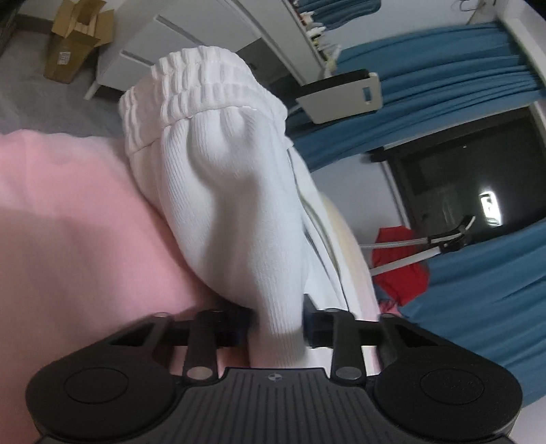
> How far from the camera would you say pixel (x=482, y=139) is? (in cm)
130.4cm
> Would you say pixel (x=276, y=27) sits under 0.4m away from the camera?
no
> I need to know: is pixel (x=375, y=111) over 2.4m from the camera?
no
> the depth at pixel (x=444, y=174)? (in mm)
1463mm
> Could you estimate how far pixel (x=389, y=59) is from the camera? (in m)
1.337m
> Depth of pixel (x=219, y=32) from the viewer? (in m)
0.652m
